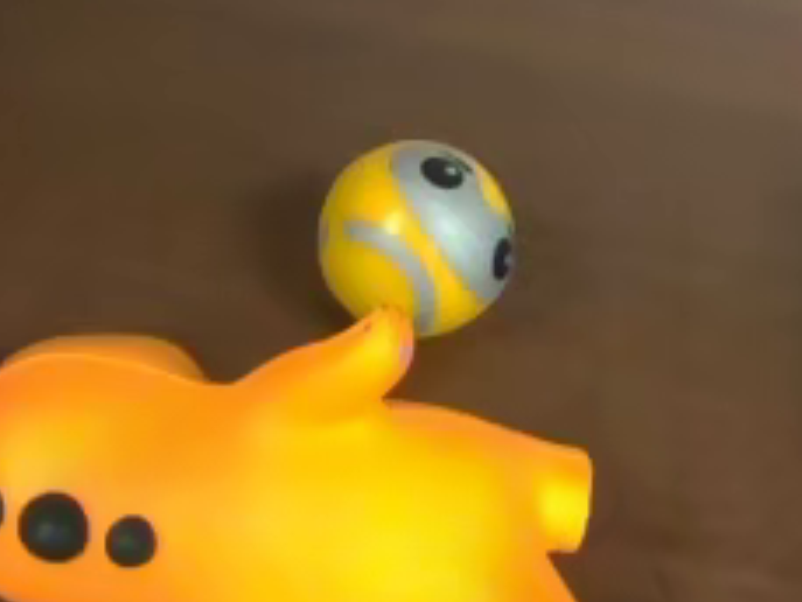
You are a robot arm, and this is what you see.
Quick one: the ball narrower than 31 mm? no
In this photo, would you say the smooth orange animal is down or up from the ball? down
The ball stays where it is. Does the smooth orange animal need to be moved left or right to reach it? right
